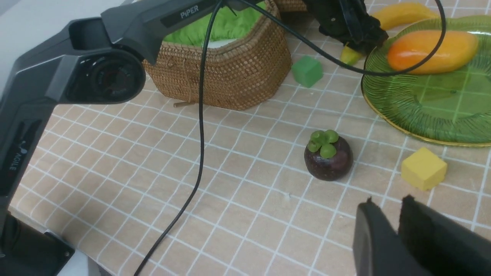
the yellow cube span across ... 1.9 in
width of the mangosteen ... 2.4 in
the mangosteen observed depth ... 17.1 in
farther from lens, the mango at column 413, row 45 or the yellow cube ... the mango
